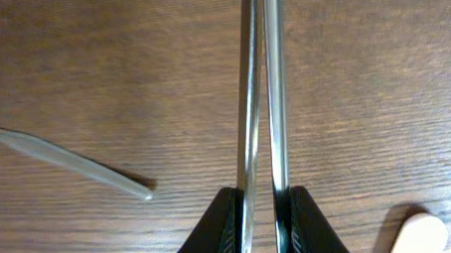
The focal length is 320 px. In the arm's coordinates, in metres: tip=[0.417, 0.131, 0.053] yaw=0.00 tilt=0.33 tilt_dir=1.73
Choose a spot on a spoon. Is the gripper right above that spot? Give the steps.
Spoon: pixel (28, 144)
Going straight down, the gripper lands at: (271, 142)
Error right in the picture ≈ -0.125 m
Error up in the picture ≈ -0.005 m
Picture right, in the arm's axes = (cos(yaw), sin(yaw)) = (cos(0.00), sin(0.00)) = (1.000, 0.000)
Picture up, in the arm's axes = (-sin(yaw), cos(yaw)) = (0.000, 1.000)
Move = error right × picture right + error up × picture up = -0.125 × (1.000, 0.000) + (-0.005) × (0.000, 1.000) = (-0.125, -0.005) m
New position = tip + move = (0.417, 0.131) + (-0.125, -0.005) = (0.292, 0.126) m
Length of the move = √((-0.125)² + (-0.005)²) = 0.125 m
Lined up (within 0.02 m)? 0.125 ≥ 0.02, so no
